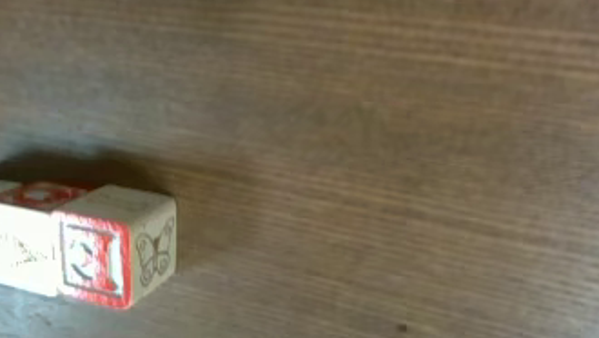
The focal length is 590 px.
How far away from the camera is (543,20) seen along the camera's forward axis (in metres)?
0.158

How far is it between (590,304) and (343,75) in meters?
0.093

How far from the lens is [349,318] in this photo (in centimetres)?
19.3

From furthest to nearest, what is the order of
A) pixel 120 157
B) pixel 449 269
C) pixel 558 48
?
pixel 120 157
pixel 449 269
pixel 558 48

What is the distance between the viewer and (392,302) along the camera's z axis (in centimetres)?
18.7

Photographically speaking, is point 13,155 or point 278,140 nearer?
point 278,140

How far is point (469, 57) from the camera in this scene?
165mm

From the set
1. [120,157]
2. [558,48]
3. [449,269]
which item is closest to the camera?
[558,48]

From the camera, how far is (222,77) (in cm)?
18.7

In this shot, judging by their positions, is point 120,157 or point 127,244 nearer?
point 127,244

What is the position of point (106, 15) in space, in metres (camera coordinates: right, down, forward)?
(-0.065, -0.052, 0.194)

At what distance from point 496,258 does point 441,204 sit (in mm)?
22

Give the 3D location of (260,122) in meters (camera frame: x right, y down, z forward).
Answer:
(-0.013, -0.014, 0.186)

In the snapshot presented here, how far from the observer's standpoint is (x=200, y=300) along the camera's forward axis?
209 mm

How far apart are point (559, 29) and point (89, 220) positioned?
0.142 metres

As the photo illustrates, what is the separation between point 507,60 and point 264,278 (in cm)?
10.0

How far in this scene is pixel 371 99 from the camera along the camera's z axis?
17.5 cm

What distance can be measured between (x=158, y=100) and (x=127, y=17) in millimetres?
29

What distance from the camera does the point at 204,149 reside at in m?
0.194

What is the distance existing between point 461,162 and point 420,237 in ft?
0.083

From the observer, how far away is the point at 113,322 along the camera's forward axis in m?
0.223

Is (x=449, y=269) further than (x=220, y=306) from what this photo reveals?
No

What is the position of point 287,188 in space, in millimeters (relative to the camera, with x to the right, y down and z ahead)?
(-4, 6, 189)
